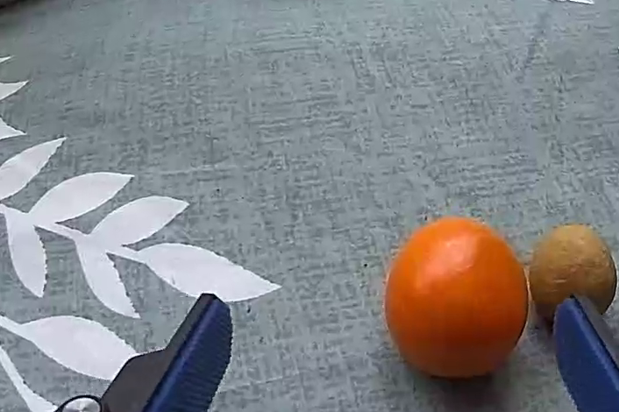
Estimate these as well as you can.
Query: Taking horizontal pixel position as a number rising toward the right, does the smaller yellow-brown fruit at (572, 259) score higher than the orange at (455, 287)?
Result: yes
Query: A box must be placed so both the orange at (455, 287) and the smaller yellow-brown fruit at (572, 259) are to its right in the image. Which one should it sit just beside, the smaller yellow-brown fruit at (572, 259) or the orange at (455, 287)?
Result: the orange
